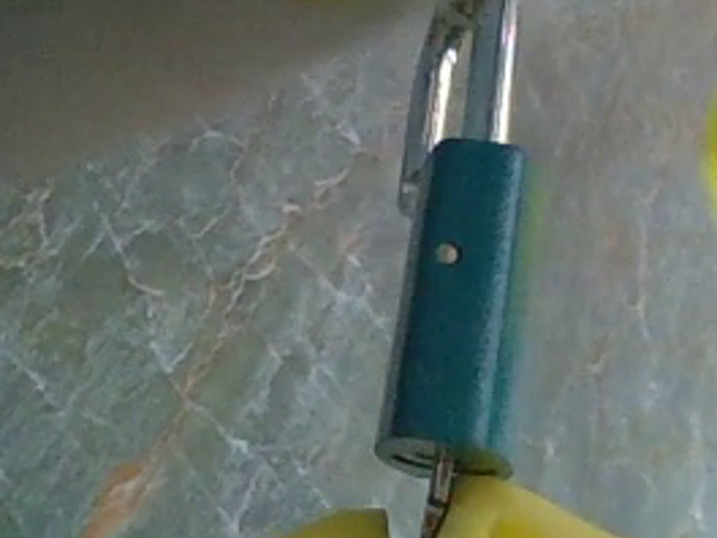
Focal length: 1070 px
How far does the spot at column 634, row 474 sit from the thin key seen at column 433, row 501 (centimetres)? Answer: 20 cm
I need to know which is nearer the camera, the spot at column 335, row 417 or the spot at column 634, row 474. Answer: the spot at column 335, row 417
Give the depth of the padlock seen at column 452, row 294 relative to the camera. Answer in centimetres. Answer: 8 cm
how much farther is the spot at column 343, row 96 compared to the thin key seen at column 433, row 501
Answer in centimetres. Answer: 10 cm
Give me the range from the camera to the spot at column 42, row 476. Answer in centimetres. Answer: 12 cm
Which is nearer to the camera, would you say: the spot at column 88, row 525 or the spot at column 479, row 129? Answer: the spot at column 479, row 129
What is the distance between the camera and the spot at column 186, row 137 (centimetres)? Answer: 15 cm
